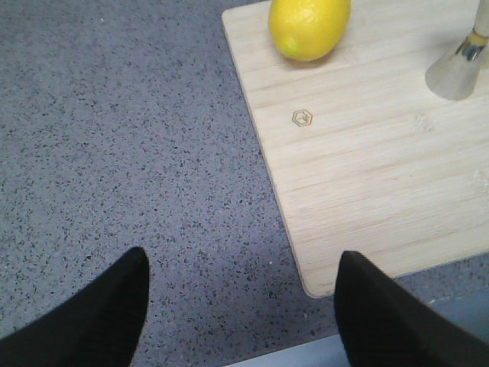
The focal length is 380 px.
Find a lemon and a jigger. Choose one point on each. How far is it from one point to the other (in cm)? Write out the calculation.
Lemon: at (306, 28), depth ≈ 29.9 cm
Jigger: at (451, 78), depth ≈ 31.5 cm
Gap in the image plane ≈ 12.7 cm
Depth gap = 31.5 - 29.9 = 1.6 cm
Straight-line distance = √(gap in the image plane² + depth gap²) = √(12.7² + 1.6²) = 12.8 cm
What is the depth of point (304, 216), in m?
0.284
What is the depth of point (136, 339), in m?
0.104
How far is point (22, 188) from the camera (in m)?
0.321
